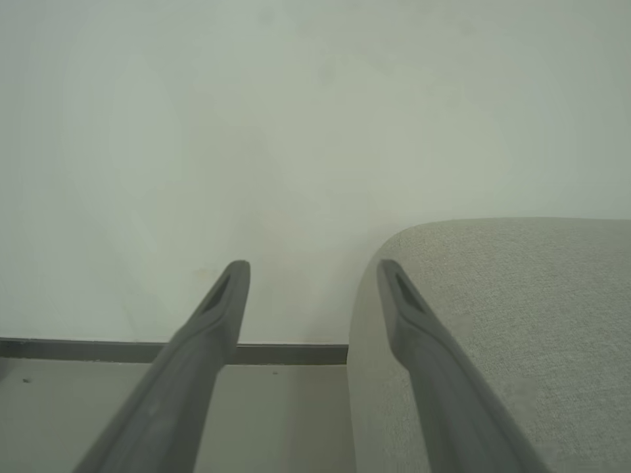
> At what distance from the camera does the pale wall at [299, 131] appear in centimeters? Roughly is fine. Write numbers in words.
Forty-one centimetres.
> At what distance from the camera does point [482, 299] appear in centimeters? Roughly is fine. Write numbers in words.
Twenty-four centimetres.
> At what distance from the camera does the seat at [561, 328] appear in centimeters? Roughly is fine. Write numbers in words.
Twenty centimetres.
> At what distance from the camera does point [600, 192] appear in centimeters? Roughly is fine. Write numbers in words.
Forty-two centimetres.
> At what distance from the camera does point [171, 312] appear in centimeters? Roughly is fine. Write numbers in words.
Fifty-five centimetres.
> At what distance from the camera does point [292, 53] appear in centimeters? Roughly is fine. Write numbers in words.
Thirty-seven centimetres.
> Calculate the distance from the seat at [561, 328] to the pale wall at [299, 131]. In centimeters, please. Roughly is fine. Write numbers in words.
Thirty-four centimetres.
